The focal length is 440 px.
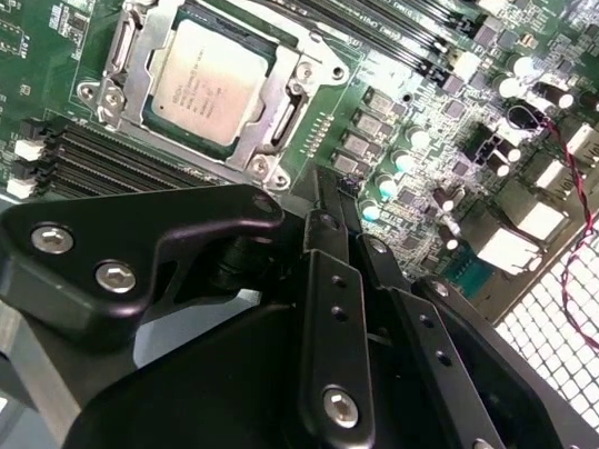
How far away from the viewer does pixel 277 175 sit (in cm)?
20.8

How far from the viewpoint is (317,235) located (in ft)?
0.37

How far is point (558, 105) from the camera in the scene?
18.1cm

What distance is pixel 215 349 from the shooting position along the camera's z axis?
7.3cm

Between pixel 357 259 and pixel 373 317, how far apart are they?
2.1 centimetres

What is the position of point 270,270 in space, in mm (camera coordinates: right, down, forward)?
(-7, 12, 112)

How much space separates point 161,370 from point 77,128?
16.5 centimetres

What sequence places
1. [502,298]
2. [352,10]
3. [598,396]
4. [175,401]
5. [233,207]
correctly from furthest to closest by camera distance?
[502,298] > [352,10] > [598,396] > [233,207] > [175,401]

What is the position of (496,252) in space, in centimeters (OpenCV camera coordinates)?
(8.8, 1.3, 19.6)

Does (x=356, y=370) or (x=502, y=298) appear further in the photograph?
(x=502, y=298)

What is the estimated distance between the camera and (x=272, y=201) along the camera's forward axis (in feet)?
0.37

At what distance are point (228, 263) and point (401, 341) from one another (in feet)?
0.14

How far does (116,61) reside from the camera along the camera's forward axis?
17.8cm

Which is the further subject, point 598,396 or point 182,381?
point 598,396

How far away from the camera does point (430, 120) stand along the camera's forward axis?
0.20 metres

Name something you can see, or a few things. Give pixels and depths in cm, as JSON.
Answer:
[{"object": "cpu", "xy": [209, 79], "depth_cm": 18.0}]

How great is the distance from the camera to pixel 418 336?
87 millimetres
